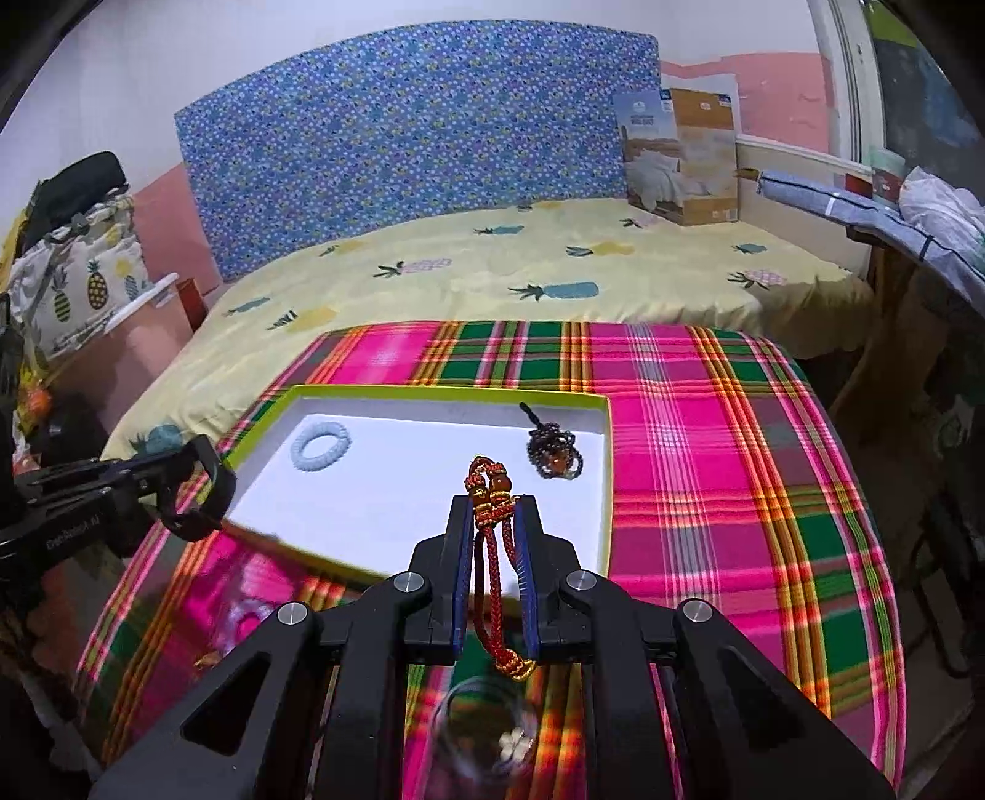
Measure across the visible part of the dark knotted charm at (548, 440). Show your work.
True size ~ 3.2 cm
Opposite edges: (527, 444), (574, 436)
Size in pixels = sqrt((574 - 527)**2 + (444 - 436)**2) = 48 px
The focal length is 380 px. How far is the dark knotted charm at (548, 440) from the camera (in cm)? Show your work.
Distance = focal length * true size / size in pixels = 380 * 3.2 / 48 = 25.3 cm
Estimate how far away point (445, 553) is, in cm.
8.9
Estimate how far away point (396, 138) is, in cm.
106.7
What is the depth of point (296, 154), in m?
1.005
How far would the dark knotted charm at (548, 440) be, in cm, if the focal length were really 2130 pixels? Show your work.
Distance = focal length * true size / size in pixels = 2130 * 3.2 / 48 = 142.0 cm
